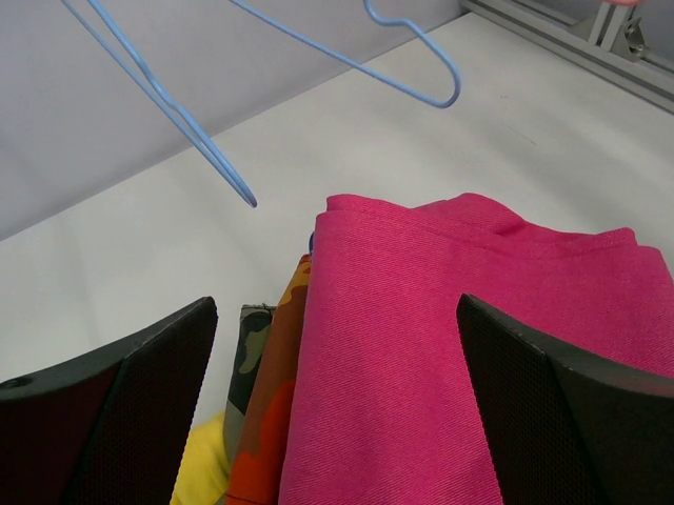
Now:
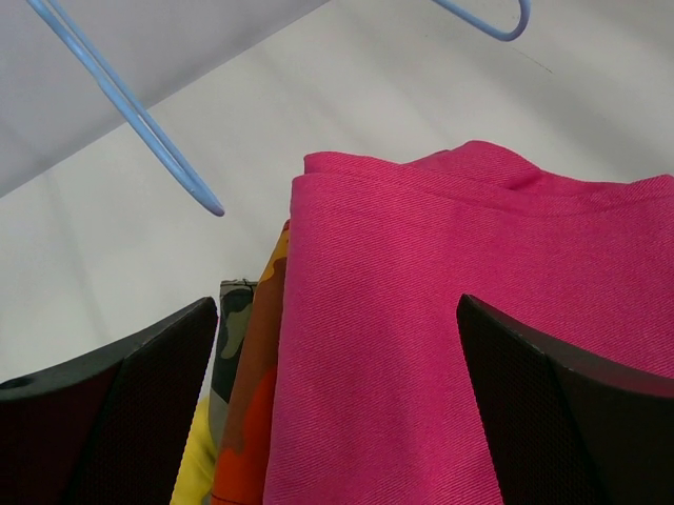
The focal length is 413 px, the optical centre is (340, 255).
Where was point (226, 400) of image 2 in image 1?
[243, 410]
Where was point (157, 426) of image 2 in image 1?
on the gripper
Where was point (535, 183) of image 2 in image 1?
[519, 231]
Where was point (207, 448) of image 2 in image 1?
[220, 459]
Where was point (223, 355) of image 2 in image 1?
[241, 370]
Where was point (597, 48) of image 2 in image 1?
[573, 127]
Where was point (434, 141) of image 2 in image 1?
[431, 198]
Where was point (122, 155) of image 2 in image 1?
[144, 196]
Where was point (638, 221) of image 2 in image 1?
[605, 265]
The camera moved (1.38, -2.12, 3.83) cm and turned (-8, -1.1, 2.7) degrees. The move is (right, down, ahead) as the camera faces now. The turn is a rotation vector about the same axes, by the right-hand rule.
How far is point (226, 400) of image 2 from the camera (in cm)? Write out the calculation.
In image 1: (243, 410)
Lens distortion: small
Corrected for the turn = (243, 410) rotated by (8, 1.1, -2.7) degrees = (261, 351)
Disparity in y = 351 - 400 = -49 px
Pixels from centre = 351 - 255 = 96 px
Depth = (focal length * move down - pixels from centre * move ahead) / disparity = (413 * (-2.12) - 96 * 3.83) / (-49) = (-875.56 - 367.68) / (-49) = -1243.24 / (-49) = 25.4 cm
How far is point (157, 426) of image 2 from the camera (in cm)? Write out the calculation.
In image 1: it moves with the camera, so can't triangulate
Estimated depth: about 10.1 cm
